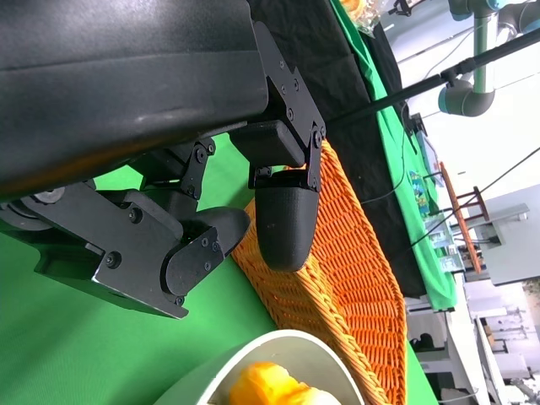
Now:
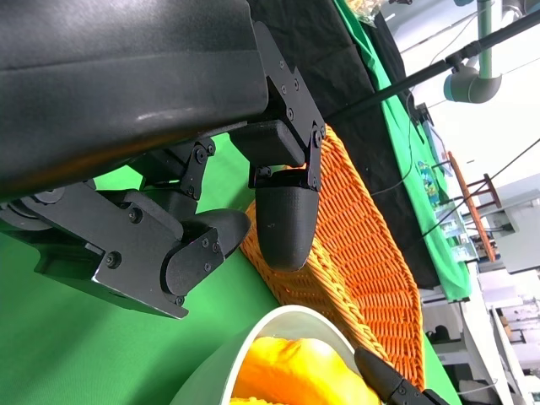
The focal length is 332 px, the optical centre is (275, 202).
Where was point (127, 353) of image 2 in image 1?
[115, 358]
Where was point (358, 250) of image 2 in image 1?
[346, 259]
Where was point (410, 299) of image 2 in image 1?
[396, 309]
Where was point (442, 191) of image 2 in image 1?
[432, 202]
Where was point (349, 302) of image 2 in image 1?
[336, 313]
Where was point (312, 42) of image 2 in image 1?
[311, 50]
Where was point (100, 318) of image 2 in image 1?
[90, 322]
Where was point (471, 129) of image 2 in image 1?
[463, 141]
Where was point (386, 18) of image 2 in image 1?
[385, 29]
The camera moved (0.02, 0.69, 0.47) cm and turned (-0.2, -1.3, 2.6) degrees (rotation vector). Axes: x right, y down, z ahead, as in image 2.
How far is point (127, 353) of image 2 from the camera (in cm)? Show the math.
Same point in image 1: (115, 358)
Lens distortion: small
With the camera's turn undone = (115, 358) rotated by (0.2, 1.3, -2.6) degrees = (132, 362)
Parallax in y = 362 - 353 = 9 px, too small to triangulate
Estimated depth ≈ 19.4 cm
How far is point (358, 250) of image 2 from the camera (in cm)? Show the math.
Same point in image 1: (346, 259)
Lens distortion: small
With the camera's turn undone = (346, 259) rotated by (0.2, 1.3, -2.6) degrees = (356, 255)
Parallax in y = 255 - 250 = 5 px, too small to triangulate
Estimated depth ≈ 44.1 cm
